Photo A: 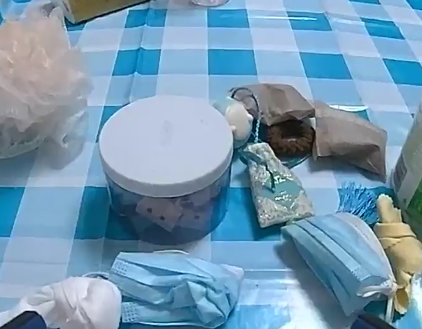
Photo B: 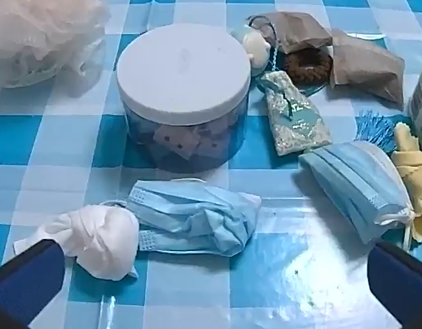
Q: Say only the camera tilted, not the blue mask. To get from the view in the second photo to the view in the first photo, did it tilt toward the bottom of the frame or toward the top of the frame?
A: Toward the top of the frame.
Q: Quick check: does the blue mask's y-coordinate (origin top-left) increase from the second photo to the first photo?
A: Yes.
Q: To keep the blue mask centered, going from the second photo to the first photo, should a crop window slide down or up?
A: Down.
